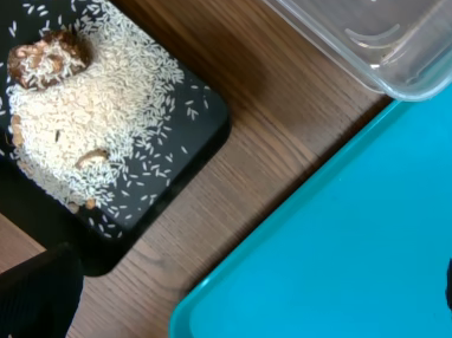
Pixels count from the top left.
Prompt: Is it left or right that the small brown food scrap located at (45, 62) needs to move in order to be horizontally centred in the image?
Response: right

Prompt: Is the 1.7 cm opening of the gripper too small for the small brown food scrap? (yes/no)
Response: Yes

